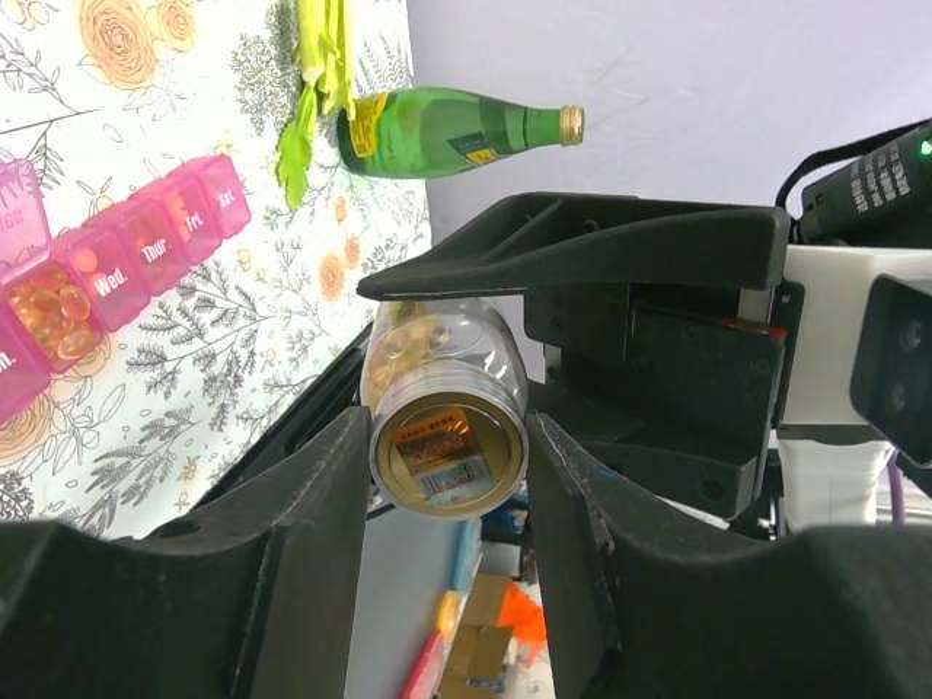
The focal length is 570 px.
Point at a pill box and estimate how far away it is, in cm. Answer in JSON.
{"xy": [214, 171], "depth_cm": 29.0}
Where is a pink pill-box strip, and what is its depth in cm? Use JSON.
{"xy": [89, 280], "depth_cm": 22.8}
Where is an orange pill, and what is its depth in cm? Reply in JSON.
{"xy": [82, 341], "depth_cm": 22.6}
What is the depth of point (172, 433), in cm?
30.5
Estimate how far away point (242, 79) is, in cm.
33.7
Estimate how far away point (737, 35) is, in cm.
52.8
